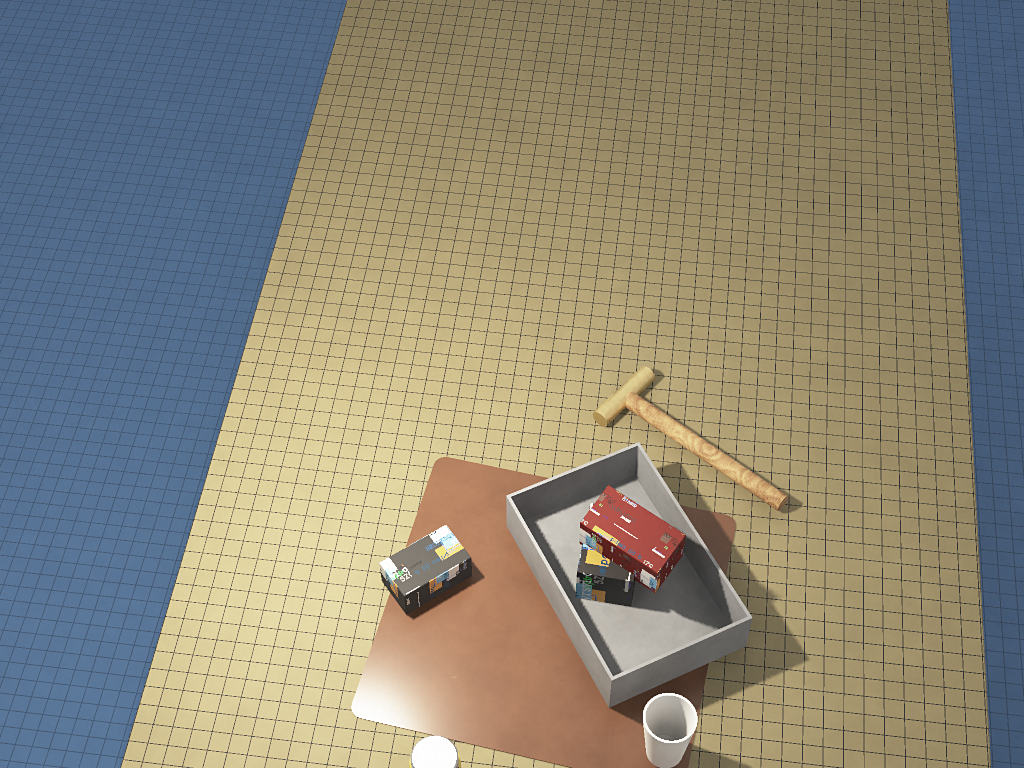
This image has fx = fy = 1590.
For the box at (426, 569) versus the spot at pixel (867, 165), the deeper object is the spot at pixel (867, 165).
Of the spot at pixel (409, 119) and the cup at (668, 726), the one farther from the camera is the spot at pixel (409, 119).
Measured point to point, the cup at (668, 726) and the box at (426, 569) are 0.37 metres apart.
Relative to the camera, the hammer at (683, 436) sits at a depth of 2.24 metres.
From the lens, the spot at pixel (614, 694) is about 1.99 metres away.
